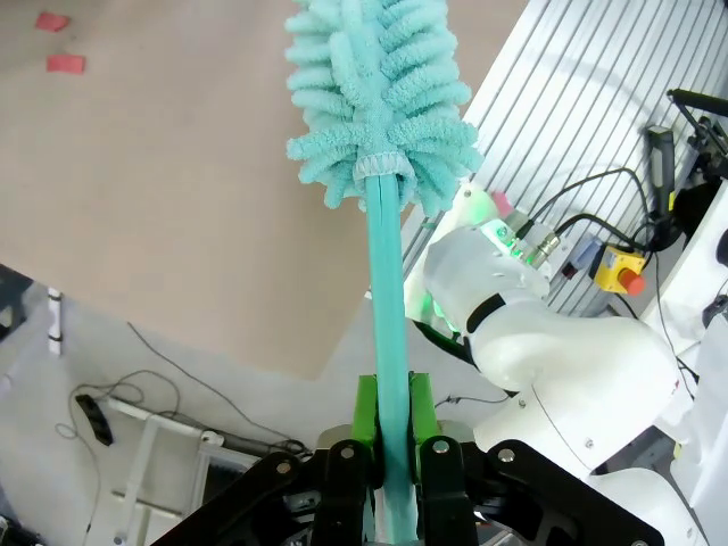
Give me the range from the camera to the spot at (101,416). I need it in mm. No need to be exact. Digits only. -> 1682
How much more distant from the viewpoint is the spot at (241,67) than the spot at (625,432), in mm? No need to be exact. Digits only. -> 53
I'd like to know which is nearer the camera: the spot at (630,314) or the spot at (239,51). -> spot at (239,51)
What's the camera depth reading for the spot at (225,388), in mm? No need to be exact. Digits only. -> 1666
please estimate depth for the spot at (564,243)
I need it in mm. No need to be exact. Digits only. -> 649
Report the point-to-point distance between the spot at (625,432) and the spot at (564,243). I need it in mm. No need to be exact. Digits only. -> 412
Using depth, how far is the spot at (241,67) from the spot at (101,416), in mm? No need to be exact. Digits only. -> 2000
